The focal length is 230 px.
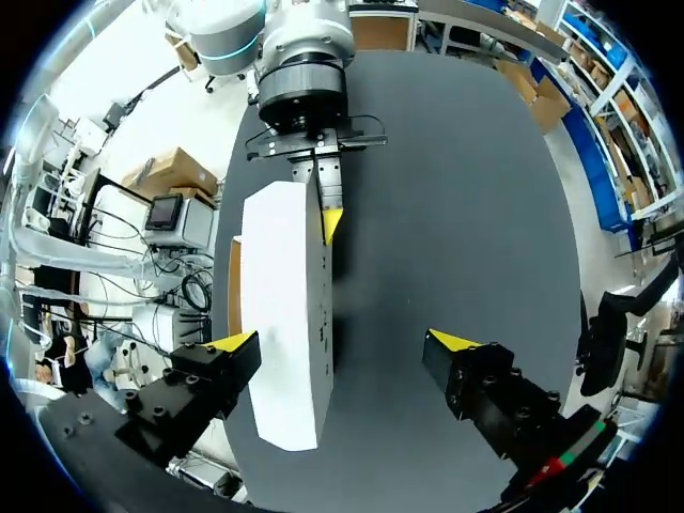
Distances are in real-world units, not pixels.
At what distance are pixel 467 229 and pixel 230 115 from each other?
6.221 ft

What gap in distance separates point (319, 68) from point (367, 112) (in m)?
0.29

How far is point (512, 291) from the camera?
27.9cm

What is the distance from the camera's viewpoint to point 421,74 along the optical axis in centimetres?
37.2

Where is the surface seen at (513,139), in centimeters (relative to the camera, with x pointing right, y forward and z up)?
(35.4, 32.3, 24.6)

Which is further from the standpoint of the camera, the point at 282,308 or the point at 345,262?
the point at 345,262

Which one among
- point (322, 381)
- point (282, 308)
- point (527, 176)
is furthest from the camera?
point (527, 176)

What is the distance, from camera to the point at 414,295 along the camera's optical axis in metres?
0.30

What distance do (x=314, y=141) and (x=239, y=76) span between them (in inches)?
87.53

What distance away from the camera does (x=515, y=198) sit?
0.30 metres

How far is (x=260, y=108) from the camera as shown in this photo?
4.95 inches

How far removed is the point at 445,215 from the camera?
312 mm

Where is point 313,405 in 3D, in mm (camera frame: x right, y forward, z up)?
(-20, 124, -97)

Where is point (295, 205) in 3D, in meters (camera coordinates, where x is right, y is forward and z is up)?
(-0.031, 0.139, 0.033)

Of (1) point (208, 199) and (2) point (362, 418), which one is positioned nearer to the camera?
(2) point (362, 418)

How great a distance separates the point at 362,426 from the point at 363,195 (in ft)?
1.16

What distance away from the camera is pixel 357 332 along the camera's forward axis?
0.30 meters

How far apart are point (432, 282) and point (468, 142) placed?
0.886 ft

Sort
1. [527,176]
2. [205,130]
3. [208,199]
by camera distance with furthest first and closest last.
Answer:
[205,130] → [208,199] → [527,176]

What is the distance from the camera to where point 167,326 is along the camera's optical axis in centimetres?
79.5

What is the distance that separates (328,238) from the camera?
0.21 m

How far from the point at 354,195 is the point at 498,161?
283mm

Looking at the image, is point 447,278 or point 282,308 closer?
point 282,308
